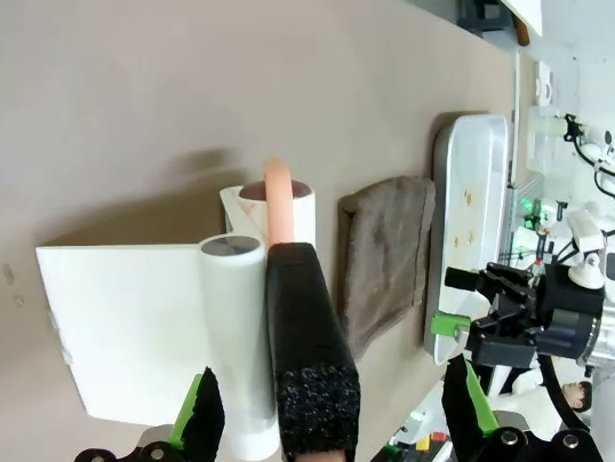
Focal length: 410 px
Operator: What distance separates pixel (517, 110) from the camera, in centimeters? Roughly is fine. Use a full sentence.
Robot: In this image, the depth of pixel (517, 110) is roughly 155 centimeters.
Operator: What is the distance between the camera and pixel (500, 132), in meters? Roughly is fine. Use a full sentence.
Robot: The range from the camera to pixel (500, 132) is 0.66 meters.
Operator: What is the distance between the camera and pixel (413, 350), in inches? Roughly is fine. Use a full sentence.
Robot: The estimated depth of pixel (413, 350) from the camera is 22 inches.
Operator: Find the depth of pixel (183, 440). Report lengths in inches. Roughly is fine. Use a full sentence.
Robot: The distance from the camera to pixel (183, 440) is 4 inches.
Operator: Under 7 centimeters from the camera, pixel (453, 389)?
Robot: Nope.
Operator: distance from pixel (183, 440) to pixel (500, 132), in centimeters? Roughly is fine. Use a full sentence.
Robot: The segment joining pixel (183, 440) and pixel (500, 132) has a length of 71 centimeters.
